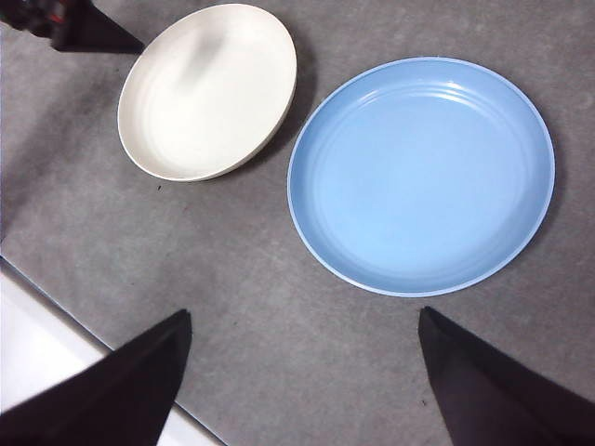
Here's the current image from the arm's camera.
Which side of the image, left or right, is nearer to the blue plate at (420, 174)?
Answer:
Right.
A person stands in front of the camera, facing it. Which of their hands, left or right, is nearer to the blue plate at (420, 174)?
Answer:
Left.
